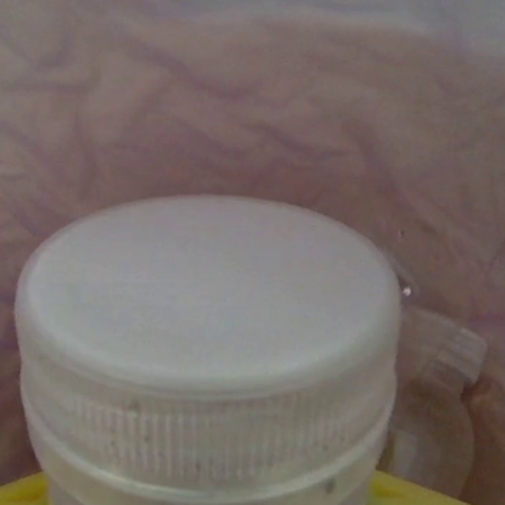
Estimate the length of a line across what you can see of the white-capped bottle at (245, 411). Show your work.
Actual size ≈ 4.0 cm
Opposite edges: (25, 411), (392, 411)
Size in pixels = 392 - 25 = 367 px
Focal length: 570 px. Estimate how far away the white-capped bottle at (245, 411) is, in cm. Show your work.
Distance from the camera = focal length * actual size / size in pixels = 570 * 4.0 / 367 = 6.2 cm
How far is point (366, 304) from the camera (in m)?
0.06
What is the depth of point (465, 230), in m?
0.18
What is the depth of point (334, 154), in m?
0.17
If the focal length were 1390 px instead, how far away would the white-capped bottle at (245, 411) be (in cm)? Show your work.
Distance from the camera = focal length * actual size / size in pixels = 1390 * 4.0 / 367 = 15.1 cm
